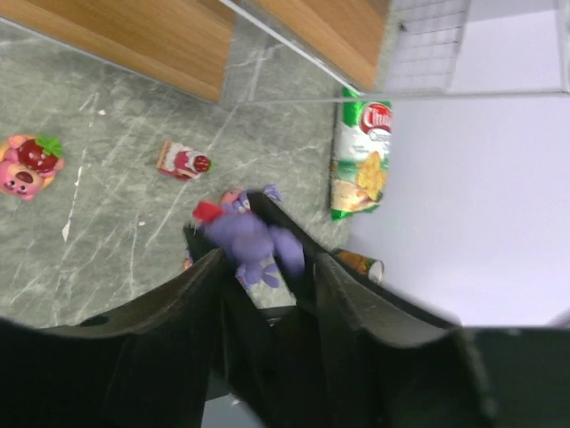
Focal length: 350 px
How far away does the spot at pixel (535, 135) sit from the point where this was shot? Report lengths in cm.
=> Looks like 65 cm.
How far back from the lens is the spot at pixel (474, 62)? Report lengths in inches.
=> Somewhere near 29 in.
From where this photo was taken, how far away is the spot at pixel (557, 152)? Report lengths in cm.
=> It's about 63 cm away.
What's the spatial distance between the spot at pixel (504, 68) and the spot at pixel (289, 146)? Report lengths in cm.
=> About 48 cm, straight-line.
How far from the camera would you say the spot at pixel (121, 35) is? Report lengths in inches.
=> Roughly 15 in.
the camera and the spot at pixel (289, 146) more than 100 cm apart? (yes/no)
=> No.
